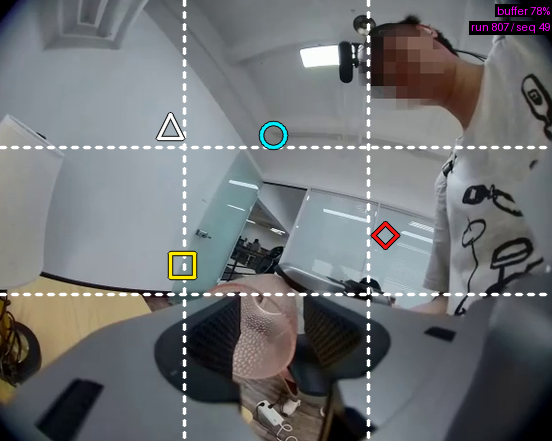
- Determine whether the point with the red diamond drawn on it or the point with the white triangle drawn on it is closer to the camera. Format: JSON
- {"estimate": "point with the white triangle drawn on it"}
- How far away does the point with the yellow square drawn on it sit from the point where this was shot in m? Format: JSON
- {"estimate_m": 1.60}
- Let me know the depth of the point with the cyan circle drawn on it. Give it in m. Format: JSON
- {"estimate_m": 2.78}
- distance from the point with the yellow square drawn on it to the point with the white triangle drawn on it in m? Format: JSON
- {"estimate_m": 1.60}
